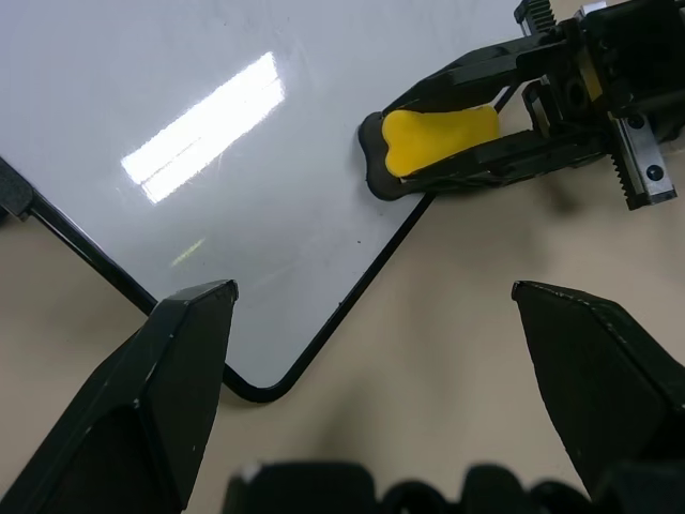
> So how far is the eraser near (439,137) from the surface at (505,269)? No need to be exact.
roughly 6 centimeters
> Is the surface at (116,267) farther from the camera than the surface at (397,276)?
no
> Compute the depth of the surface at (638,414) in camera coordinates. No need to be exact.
roughly 6 centimeters
